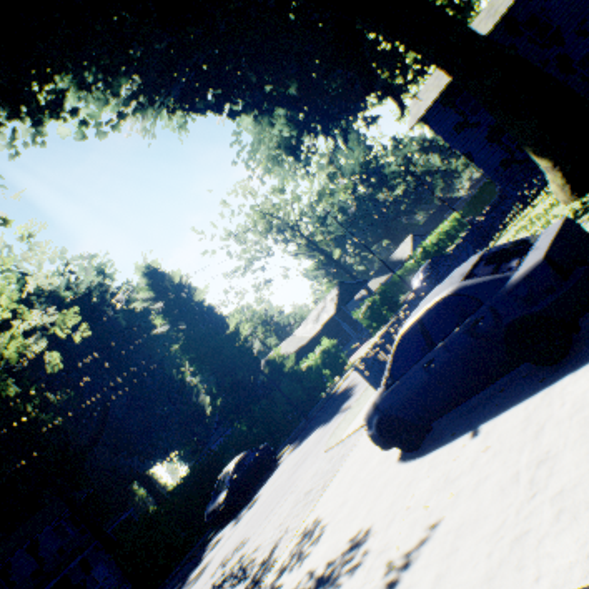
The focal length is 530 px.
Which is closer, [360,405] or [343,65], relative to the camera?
[360,405]

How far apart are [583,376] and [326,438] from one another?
14.4 meters

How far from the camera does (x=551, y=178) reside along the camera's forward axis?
1756cm

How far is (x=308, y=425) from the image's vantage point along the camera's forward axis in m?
31.2

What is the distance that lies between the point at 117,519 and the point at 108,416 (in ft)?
73.0

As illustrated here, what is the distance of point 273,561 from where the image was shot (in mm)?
11075

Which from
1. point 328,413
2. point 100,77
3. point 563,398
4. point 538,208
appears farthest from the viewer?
point 328,413

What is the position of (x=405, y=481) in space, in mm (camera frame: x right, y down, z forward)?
(1609, 2803, 8476)

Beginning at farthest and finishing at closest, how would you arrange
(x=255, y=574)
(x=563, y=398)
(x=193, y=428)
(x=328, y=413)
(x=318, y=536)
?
(x=193, y=428) > (x=328, y=413) > (x=255, y=574) > (x=318, y=536) > (x=563, y=398)

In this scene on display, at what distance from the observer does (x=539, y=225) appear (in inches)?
760

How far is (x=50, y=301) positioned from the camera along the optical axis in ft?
173

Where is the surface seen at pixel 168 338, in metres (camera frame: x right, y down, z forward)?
(-15.56, 5.26, 63.86)

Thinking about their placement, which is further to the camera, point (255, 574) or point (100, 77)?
point (100, 77)

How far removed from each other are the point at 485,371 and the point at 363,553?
3.00 m

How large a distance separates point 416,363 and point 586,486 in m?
4.05

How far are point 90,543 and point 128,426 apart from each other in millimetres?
23053

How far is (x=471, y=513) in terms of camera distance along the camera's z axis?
231 inches

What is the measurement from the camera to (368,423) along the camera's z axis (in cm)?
976

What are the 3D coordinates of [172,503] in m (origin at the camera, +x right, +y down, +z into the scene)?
(-6.49, 10.79, 27.71)

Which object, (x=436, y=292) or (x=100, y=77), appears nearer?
(x=436, y=292)

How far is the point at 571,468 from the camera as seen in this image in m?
5.04

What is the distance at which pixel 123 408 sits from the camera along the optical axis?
6167 centimetres

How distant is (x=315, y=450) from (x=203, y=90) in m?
14.5
